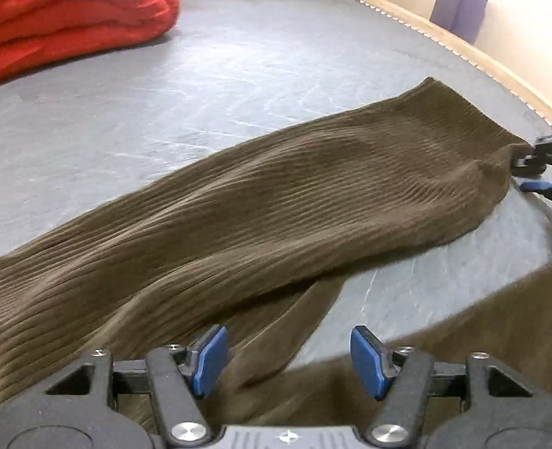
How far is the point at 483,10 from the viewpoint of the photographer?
3.342ft

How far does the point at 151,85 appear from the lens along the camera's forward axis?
1.510 feet

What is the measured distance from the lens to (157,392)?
73 millimetres

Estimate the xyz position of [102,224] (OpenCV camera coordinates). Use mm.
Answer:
(-144, -2, 255)

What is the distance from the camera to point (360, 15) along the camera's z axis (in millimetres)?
982

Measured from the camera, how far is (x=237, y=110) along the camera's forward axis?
0.427m

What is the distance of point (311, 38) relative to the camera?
702 millimetres

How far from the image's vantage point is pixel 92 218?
25.5cm

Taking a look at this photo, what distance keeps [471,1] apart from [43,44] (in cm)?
143.7

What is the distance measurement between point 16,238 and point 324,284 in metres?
0.283

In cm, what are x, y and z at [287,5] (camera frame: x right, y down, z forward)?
(2.6, -71.7, 93.6)

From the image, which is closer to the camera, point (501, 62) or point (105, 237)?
point (105, 237)

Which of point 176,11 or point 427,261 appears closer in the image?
point 427,261

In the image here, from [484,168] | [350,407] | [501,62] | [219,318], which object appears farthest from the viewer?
[501,62]

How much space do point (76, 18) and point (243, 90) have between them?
38.1cm

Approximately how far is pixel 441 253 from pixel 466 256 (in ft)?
0.103

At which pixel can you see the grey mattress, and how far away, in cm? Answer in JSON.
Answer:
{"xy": [164, 81], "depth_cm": 47.4}

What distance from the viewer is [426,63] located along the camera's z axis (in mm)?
731
